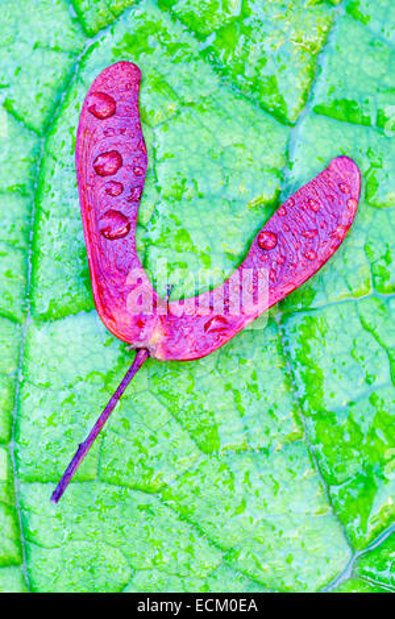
viewer distance to point [381, 514] - 12 centimeters
viewer distance to the purple stem @ [98, 426] - 11 centimeters
the maple seed @ [119, 256] distance to camera - 11 centimeters
depth of point [216, 178] - 12 centimeters
point [1, 493] depth - 12 centimeters
point [212, 410] distance to camera - 12 centimeters
the maple seed @ [119, 256] distance from the purple stem @ [98, 426] - 2 centimeters
